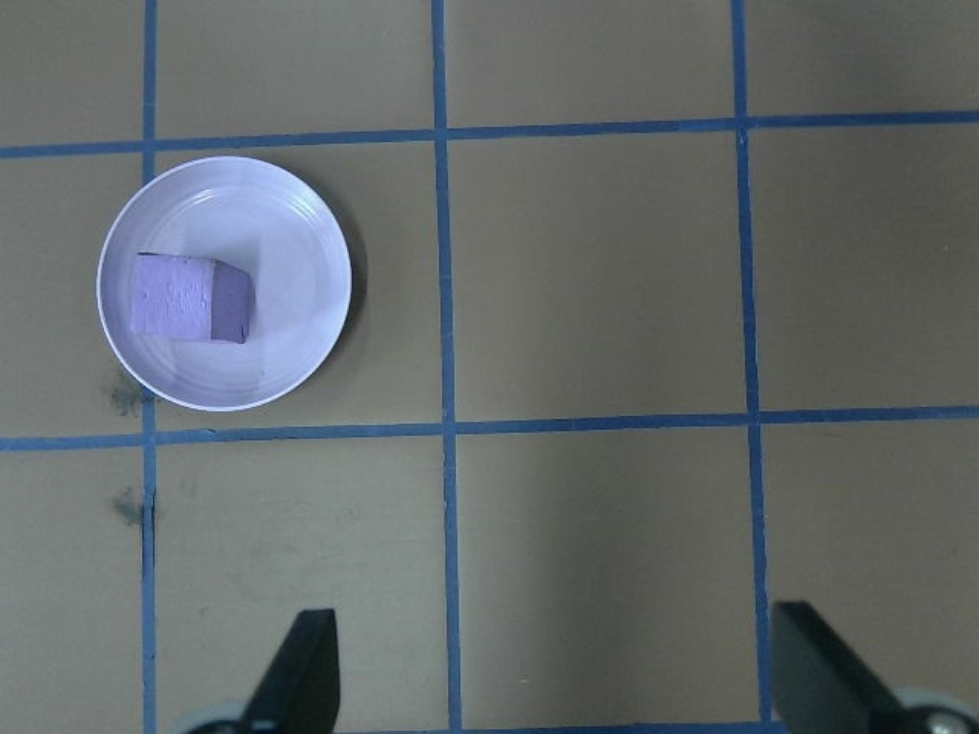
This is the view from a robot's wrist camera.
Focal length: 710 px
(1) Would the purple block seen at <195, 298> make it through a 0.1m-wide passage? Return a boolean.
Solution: true
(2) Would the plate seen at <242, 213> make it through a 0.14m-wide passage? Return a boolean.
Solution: false
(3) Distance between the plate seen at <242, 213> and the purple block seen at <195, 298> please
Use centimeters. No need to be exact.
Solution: My estimate is 10cm.
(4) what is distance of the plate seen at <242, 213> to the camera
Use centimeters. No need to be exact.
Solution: Looks like 57cm.
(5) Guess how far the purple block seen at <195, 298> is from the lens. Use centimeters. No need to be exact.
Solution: The camera is 51cm from the purple block seen at <195, 298>.
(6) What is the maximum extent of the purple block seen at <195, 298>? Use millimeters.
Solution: Roughly 83mm at its longest.
